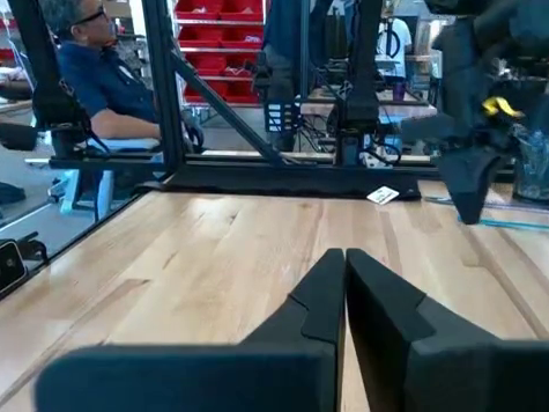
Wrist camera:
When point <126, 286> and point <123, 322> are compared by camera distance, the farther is point <126, 286>.
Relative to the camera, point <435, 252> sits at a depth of 18 inches.
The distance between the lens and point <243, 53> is 223 inches.
